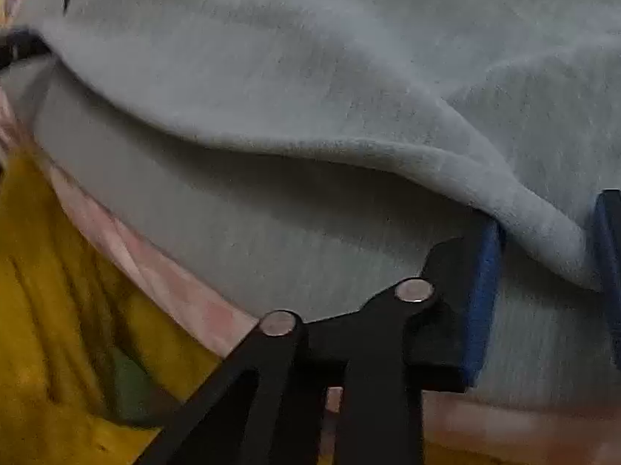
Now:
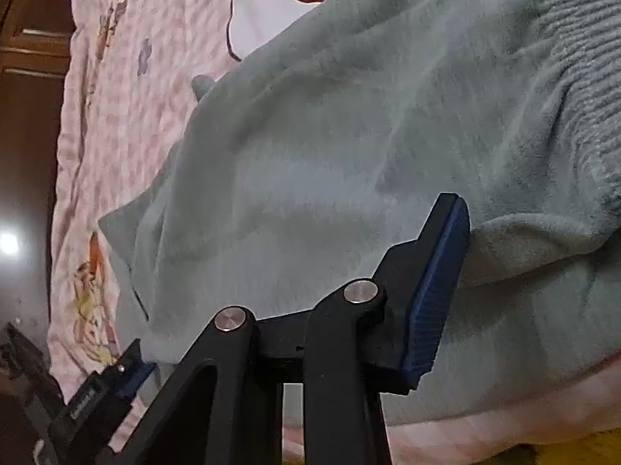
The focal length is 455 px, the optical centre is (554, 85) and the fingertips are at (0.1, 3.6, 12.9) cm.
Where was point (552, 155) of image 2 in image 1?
out of view
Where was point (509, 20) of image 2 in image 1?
out of view
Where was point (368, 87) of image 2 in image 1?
[502, 0]
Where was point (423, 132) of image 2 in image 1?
[556, 91]
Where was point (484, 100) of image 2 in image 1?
out of view
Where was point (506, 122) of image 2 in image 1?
out of view
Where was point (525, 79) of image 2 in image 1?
out of view
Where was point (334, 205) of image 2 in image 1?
[404, 81]
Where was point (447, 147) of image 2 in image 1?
[579, 126]
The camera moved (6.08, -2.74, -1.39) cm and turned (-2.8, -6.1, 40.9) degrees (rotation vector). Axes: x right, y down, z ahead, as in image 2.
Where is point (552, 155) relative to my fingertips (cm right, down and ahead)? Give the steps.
Match in image 1: out of view, so can't triangulate
Depth by eye ≈ 12.9 cm
Right of the camera = (x − centre x) × depth / focal length = (552 − 554) × 12.9 / 455 = -0.1 cm
Down from the camera = (y − centre y) × depth / focal length = (155 − 85) × 12.9 / 455 = 2.0 cm
From the fingertips = (right, down, depth) − fingertips = (-0.1, 2.0, 12.9) − (0.1, 3.6, 12.9) = (-0.2, -1.6, 0.0) cm
Between the fingers? maybe
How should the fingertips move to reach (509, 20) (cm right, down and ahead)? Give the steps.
Match in image 1: out of view, so can't triangulate
Depth by eye ≈ 14.3 cm
Right of the camera = (x − centre x) × depth / focal length = (509 − 554) × 14.3 / 455 = -1.4 cm
Down from the camera = (y − centre y) × depth / focal length = (20 − 85) × 14.3 / 455 = -2.0 cm
From the fingertips = (right, down, depth) − fingertips = (-1.4, -2.0, 14.3) − (0.1, 3.6, 12.9) = (-1.5, -5.6, 1.4) cm
Between the fingers? no
